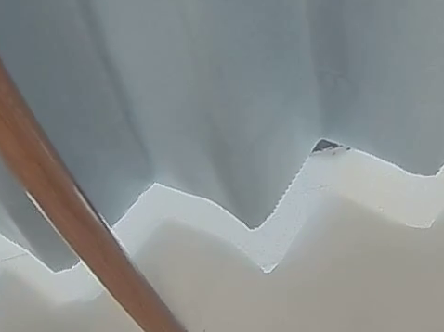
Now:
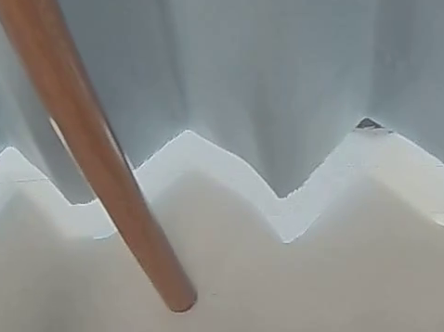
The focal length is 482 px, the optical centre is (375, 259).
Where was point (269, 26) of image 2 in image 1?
[209, 67]
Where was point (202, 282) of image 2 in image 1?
[192, 322]
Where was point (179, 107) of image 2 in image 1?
[143, 161]
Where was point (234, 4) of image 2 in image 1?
[173, 53]
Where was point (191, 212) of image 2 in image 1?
[171, 260]
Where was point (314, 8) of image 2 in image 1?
[249, 44]
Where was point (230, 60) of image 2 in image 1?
[180, 107]
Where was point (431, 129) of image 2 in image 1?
[383, 138]
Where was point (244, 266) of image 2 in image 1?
[230, 301]
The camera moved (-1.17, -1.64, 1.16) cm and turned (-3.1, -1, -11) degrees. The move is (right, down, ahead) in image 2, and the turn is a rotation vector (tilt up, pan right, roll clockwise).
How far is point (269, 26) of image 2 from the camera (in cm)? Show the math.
Match in image 1: (209, 67)
Lens distortion: too large to triangulate
Depth by eye ≈ 31.2 cm
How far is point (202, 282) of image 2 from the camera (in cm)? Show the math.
Match in image 1: (192, 322)
Lens distortion: too large to triangulate
Depth by eye ≈ 41.5 cm
